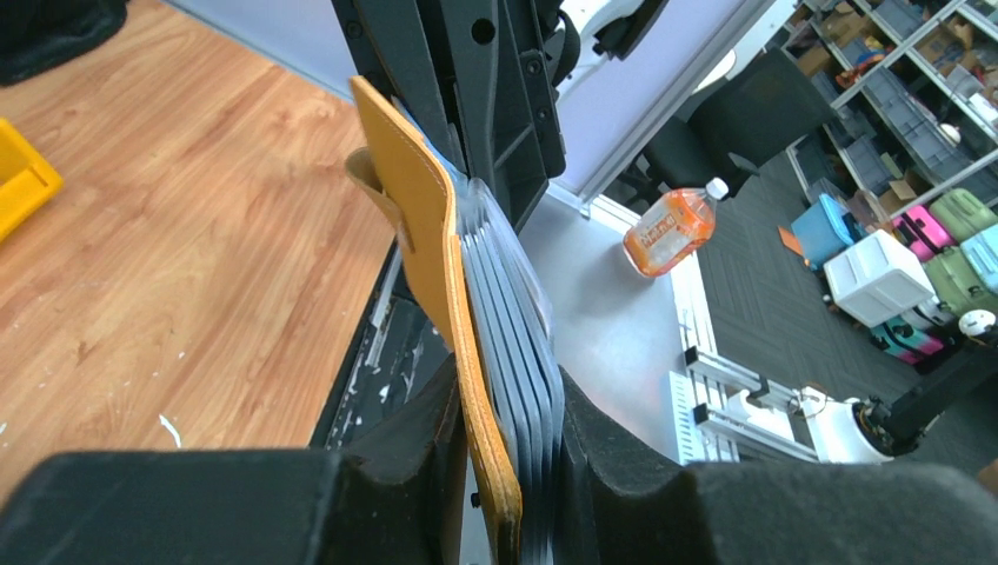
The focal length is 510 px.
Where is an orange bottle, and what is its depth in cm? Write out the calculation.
Pixel: (673, 228)
Edge pixels: (634, 264), (723, 182)
Size in pixels = sqrt((723 - 634)^2 + (264 - 182)^2) = 121 px
Physical size: about 19.9 cm
Distance from the camera = focal length * physical size / size in pixels = 510 * 19.9 / 121 = 83.9 cm
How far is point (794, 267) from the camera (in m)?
3.504
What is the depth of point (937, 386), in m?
0.809
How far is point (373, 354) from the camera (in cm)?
55.8
